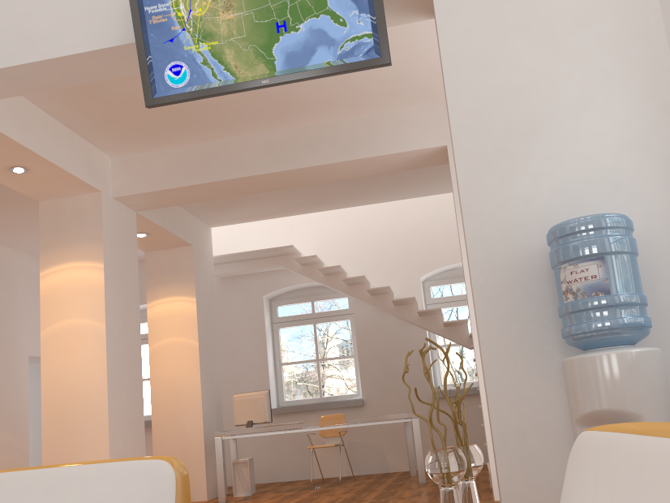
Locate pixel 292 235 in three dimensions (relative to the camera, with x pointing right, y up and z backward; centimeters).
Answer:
(-63, 23, -1058)

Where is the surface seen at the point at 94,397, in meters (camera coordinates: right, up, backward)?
(-2.09, -1.27, -6.20)

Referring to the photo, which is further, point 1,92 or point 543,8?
point 1,92

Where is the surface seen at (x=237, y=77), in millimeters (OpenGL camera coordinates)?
(-536, 952, -3973)

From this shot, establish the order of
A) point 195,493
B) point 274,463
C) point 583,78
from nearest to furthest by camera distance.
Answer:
point 583,78 < point 195,493 < point 274,463

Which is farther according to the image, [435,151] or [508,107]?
[435,151]

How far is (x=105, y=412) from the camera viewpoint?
616cm

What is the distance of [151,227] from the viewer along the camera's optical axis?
7.87m

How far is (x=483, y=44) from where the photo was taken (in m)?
3.83

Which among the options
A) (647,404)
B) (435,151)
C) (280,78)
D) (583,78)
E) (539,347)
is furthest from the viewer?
(435,151)

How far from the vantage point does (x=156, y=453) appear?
8.29 metres

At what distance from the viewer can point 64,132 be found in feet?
20.1

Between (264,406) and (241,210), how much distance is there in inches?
95.0

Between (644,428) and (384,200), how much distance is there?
799 centimetres

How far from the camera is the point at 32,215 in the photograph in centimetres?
834

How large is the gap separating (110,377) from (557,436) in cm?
422

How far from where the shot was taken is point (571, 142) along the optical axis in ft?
11.9

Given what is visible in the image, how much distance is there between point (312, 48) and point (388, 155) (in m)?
2.60

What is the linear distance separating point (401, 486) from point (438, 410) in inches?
172

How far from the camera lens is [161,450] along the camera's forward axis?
8286 millimetres

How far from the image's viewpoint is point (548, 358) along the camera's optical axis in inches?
135

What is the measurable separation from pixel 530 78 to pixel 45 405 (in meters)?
4.90

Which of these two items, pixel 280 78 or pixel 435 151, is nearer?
pixel 280 78
